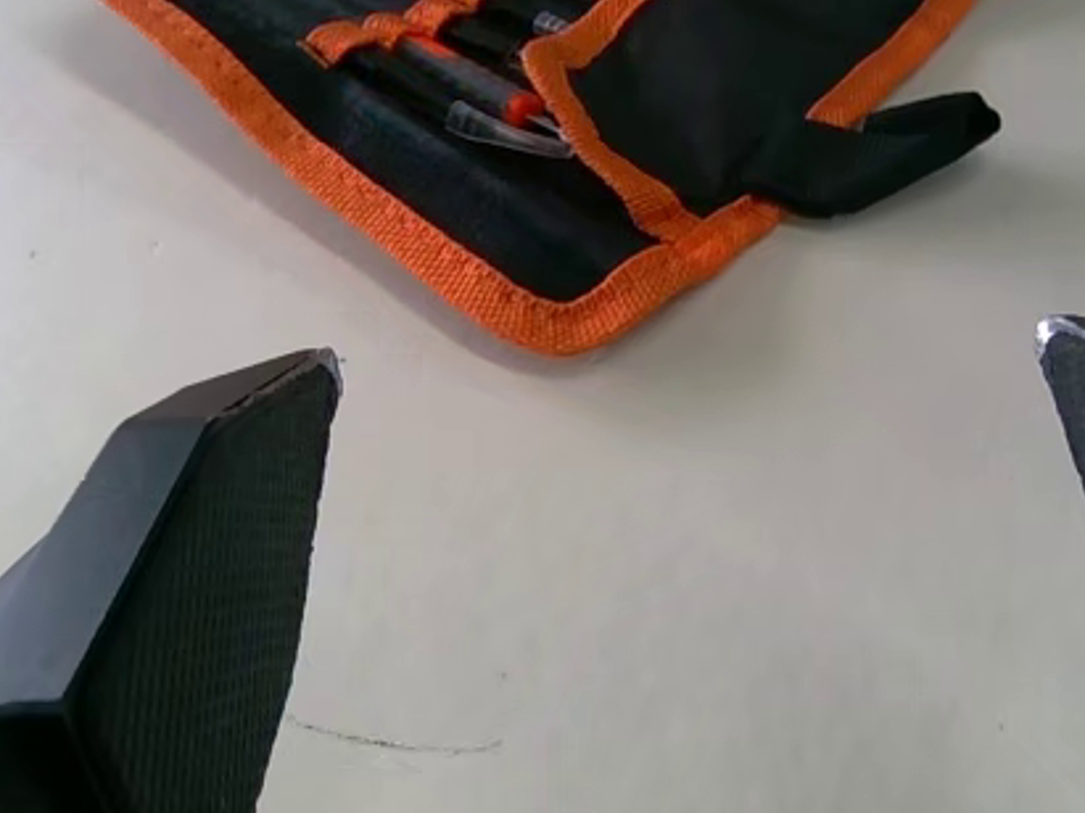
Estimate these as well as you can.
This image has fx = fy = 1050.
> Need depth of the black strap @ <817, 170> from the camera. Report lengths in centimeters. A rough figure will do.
Roughly 20 centimeters
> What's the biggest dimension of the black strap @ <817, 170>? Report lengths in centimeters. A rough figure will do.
Roughly 5 centimeters
